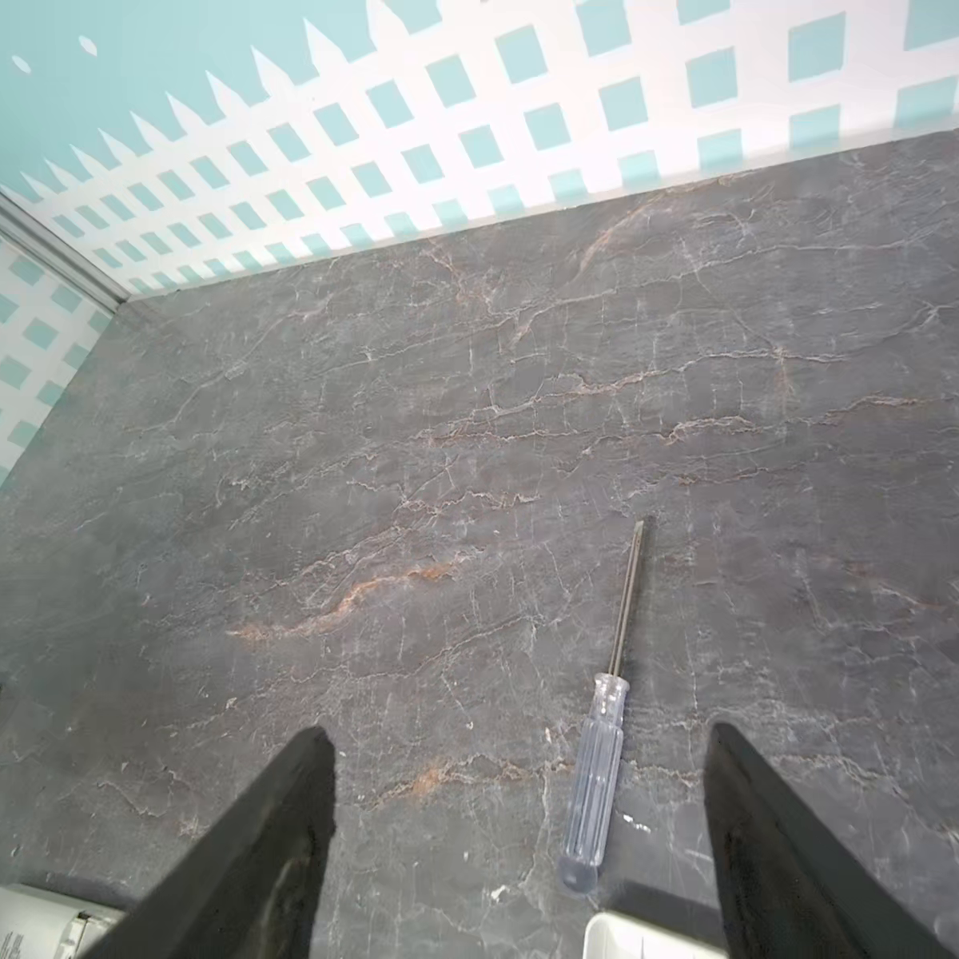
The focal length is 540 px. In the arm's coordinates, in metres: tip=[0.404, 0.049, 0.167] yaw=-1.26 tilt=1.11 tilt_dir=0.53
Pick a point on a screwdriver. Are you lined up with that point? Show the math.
Screwdriver: at (598, 761)
Where the gripper would land if lowered straight down: (671, 812)
Gap right in the picture ~ -0.025 m
Gap up in the picture ~ 0.017 m
Picture right, in the arm's axes = (cos(yaw), sin(yaw)) = (cos(-1.26), sin(-1.26)) = (0.306, -0.952)
Picture up, in the arm's axes = (-sin(yaw), cos(yaw)) = (0.952, 0.306)
Move = gap right * picture right + gap up * picture up = -0.025 * (0.306, -0.952) + 0.017 * (0.952, 0.306) = (0.009, 0.029) m
Goal = tip + move = (0.404, 0.049) + (0.009, 0.029) = (0.413, 0.078) m
Length of the move = sqrt(0.009**2 + 0.029**2) = 0.030 m
Lined up (within 0.02 m)? 0.030 >= 0.02, so no
